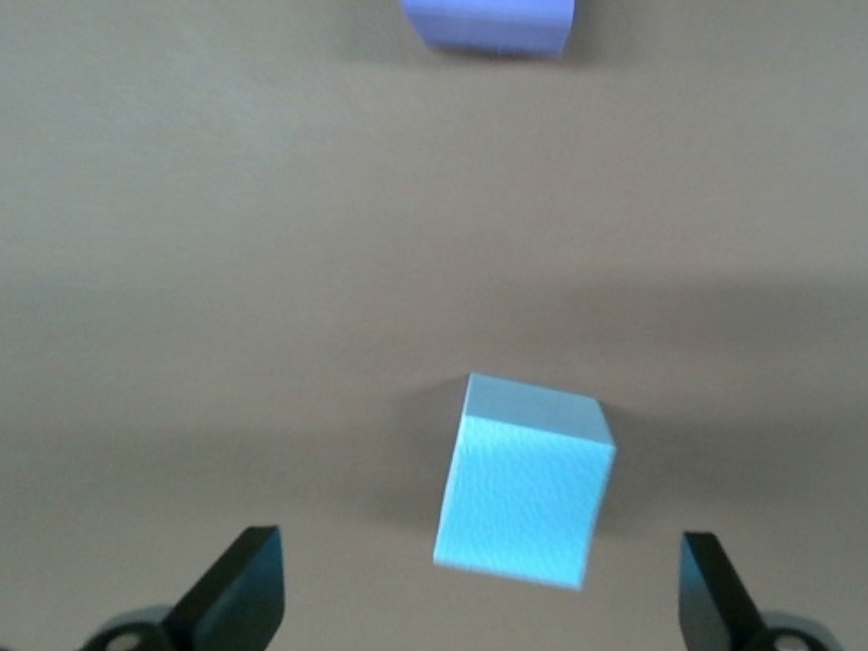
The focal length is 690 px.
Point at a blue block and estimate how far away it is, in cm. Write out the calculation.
Position in the image: (534, 453)
Edges: (452, 468), (601, 499)
Span in the image = √((601 - 452)² + (499 - 468)²) = 152 px
Real span ≈ 5.8 cm
Depth = focal length × real span / span in the image = 690 × 5.8 / 152 = 26.3 cm
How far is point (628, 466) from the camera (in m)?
0.32
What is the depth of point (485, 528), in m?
0.26
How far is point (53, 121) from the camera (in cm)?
28.6
